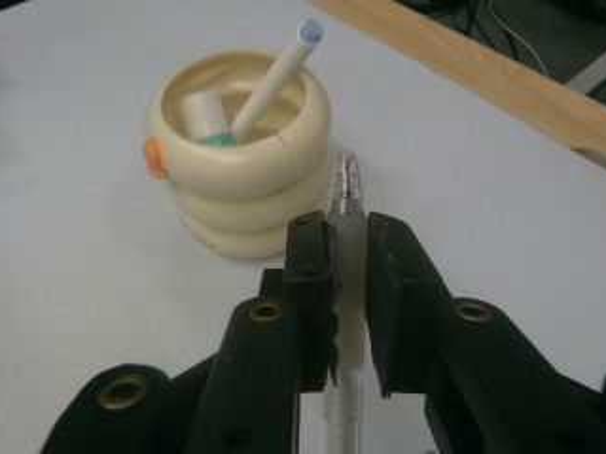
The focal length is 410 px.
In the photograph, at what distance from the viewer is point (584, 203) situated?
0.963ft

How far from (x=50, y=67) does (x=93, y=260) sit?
23.7 cm

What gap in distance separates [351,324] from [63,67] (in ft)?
1.397

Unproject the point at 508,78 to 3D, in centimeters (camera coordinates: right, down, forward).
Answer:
(20.2, -14.6, 40.1)

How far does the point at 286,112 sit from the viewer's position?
247 mm

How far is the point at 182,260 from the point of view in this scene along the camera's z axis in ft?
0.907

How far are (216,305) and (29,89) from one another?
0.292 meters

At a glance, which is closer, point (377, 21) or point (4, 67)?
point (4, 67)

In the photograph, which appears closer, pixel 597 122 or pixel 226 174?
pixel 226 174

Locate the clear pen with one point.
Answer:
[345,246]

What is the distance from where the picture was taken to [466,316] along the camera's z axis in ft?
0.218

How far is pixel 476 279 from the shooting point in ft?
0.865

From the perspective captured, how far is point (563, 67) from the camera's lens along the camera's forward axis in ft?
4.447

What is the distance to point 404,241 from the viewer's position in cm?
8.3

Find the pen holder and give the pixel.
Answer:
[237, 161]

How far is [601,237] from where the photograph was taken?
0.911 feet

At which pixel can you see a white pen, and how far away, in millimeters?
[277, 76], 225 millimeters

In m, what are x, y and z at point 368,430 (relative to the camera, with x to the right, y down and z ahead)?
(0.035, 0.108, 0.218)

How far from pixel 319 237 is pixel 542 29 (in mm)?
1784

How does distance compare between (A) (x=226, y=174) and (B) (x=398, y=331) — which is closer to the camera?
(B) (x=398, y=331)
